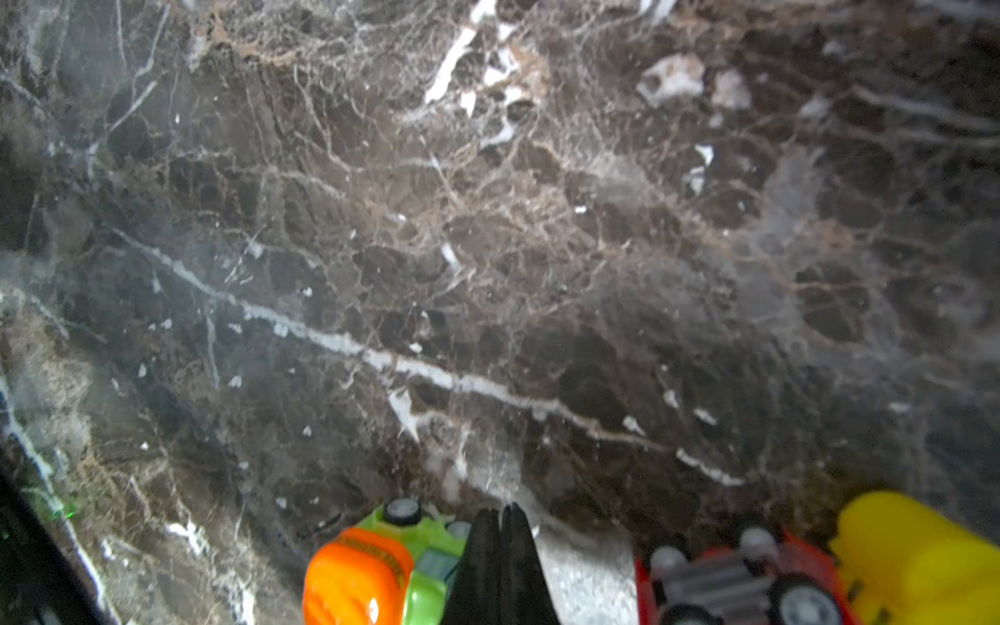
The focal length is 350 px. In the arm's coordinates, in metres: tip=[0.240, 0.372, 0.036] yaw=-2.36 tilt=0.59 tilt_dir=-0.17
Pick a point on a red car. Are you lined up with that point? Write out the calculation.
Red car: pixel (740, 578)
Where the gripper would land: (521, 486)
Offset right in the picture ≈ 0.057 m
Offset up in the picture ≈ -0.005 m
Picture right, in the arm's axes = (cos(yaw), sin(yaw)) = (cos(-2.36), sin(-2.36)) = (-0.710, -0.704)
Picture up, in the arm's axes = (-sin(yaw), cos(yaw)) = (0.704, -0.710)
Move = offset right × picture right + offset up × picture up = 0.057 × (-0.710, -0.704) + (-0.005) × (0.704, -0.710) = (-0.044, -0.037) m
Target = tip + move = (0.240, 0.372) + (-0.044, -0.037) = (0.196, 0.335) m
Distance to move = √((-0.044)² + (-0.037)²) = 0.057 m
Lined up (within 0.02 m)? 0.057 ≥ 0.02, so no
